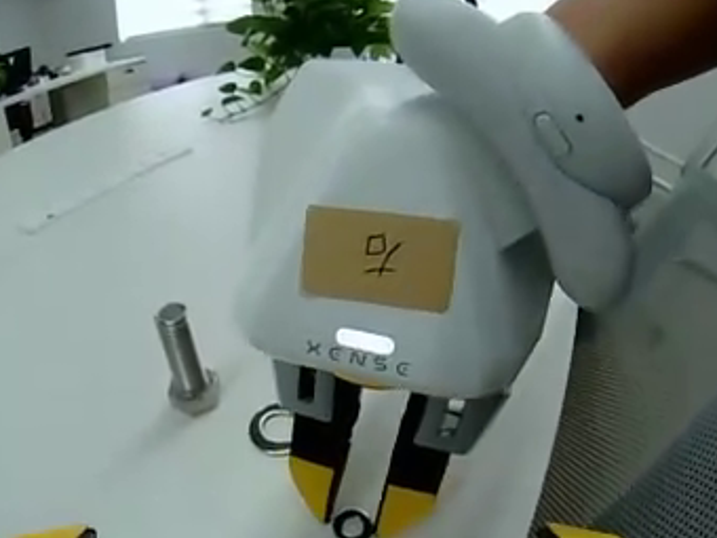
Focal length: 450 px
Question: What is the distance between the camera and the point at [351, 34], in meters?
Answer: 0.876

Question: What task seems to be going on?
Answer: Someone is using a hand-held gripper to pick up a small ring from the table.

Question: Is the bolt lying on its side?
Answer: No, it's standing on its head.

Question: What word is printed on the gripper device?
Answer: XENSE

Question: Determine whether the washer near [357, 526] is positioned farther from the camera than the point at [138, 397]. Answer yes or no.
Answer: no

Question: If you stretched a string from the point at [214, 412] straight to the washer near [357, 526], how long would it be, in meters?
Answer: 0.110

